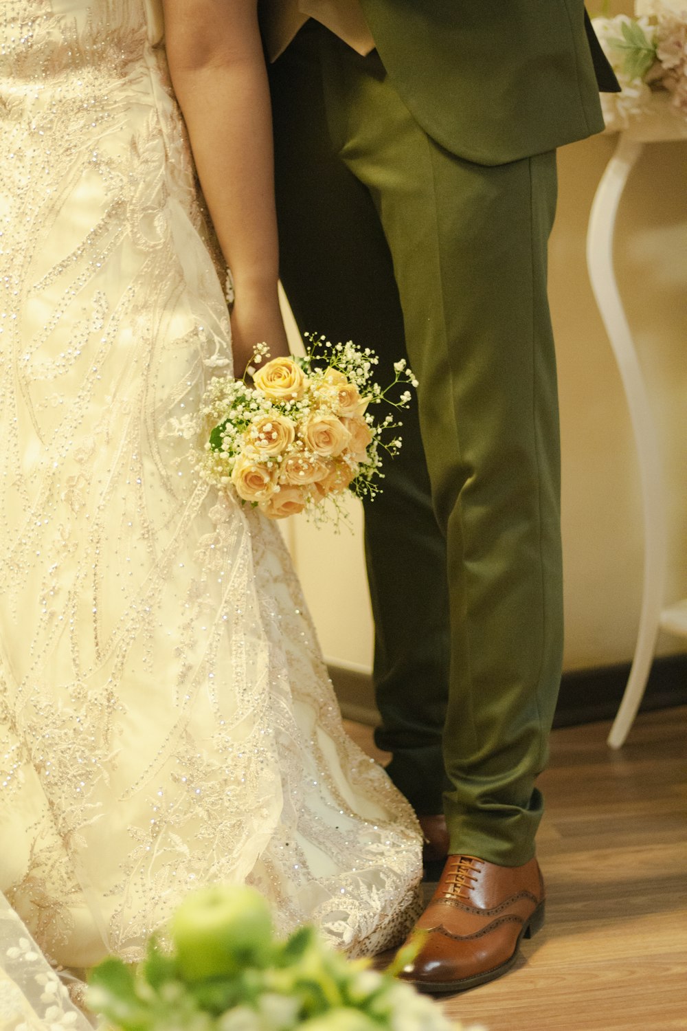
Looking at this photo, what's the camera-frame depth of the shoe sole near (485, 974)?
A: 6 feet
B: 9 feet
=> A: 6 feet
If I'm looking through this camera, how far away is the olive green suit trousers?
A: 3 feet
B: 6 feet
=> B: 6 feet
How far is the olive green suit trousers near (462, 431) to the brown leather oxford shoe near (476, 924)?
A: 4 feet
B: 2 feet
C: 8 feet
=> B: 2 feet
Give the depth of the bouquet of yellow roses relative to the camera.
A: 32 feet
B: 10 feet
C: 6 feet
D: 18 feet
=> C: 6 feet
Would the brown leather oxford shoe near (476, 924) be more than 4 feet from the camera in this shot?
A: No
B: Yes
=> B: Yes
